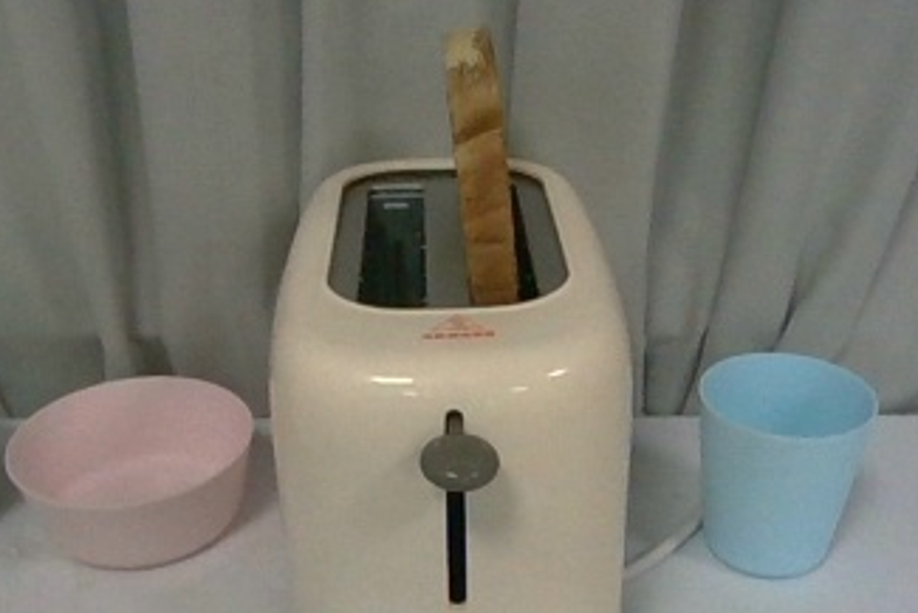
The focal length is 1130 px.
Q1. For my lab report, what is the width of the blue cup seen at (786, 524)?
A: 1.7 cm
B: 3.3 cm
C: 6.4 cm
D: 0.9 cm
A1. C

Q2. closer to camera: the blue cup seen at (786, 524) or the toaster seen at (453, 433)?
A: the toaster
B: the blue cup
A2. A

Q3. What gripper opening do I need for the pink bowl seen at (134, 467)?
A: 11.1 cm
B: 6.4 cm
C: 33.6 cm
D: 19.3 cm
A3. A

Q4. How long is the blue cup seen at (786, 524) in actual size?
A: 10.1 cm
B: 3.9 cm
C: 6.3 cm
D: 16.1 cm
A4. A

